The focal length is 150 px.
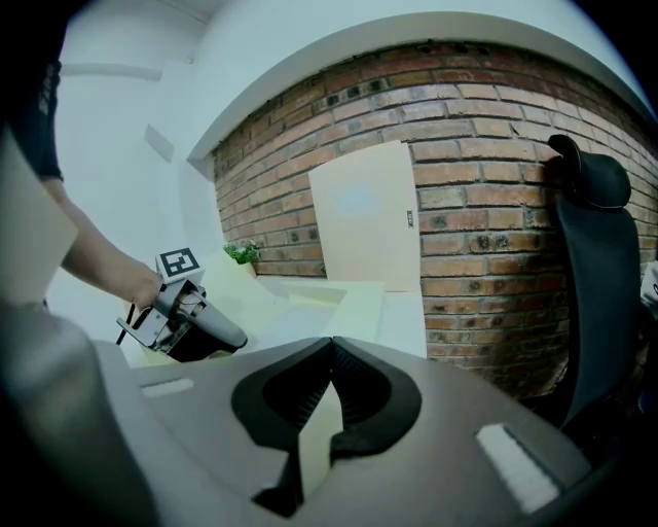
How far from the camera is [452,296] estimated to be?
0.36 metres

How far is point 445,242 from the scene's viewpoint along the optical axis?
0.34m

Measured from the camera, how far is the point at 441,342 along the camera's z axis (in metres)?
0.40

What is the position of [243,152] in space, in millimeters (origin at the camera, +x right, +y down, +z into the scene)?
(-390, -476, 544)

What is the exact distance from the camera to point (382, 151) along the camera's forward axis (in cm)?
26.6

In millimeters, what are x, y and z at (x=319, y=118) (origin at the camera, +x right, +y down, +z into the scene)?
(-40, -442, 381)

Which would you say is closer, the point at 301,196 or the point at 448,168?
the point at 448,168

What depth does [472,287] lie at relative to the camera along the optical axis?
33.0 cm

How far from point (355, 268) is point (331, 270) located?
73 millimetres

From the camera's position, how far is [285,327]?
27.9cm

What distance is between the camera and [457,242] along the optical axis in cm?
32.6

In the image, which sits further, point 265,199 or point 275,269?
point 275,269

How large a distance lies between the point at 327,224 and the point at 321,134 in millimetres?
295

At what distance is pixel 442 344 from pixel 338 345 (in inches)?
20.36

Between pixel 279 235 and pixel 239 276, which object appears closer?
pixel 239 276

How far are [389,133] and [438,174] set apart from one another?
16.5cm

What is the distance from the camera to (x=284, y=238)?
55.8 centimetres
